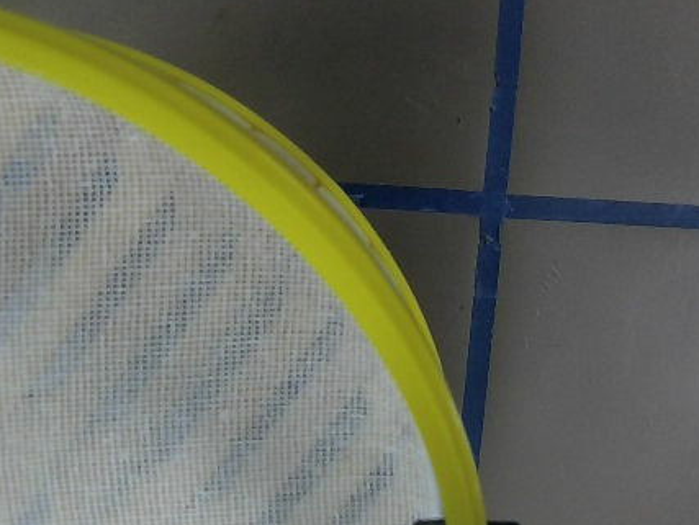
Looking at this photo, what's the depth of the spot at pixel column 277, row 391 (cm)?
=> 16.3 cm
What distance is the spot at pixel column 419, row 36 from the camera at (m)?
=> 0.297 m
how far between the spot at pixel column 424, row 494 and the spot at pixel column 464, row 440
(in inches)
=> 1.5 in
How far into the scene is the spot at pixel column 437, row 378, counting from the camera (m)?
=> 0.118 m
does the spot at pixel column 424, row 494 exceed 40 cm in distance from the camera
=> No
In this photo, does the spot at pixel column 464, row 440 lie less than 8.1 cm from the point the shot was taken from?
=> No
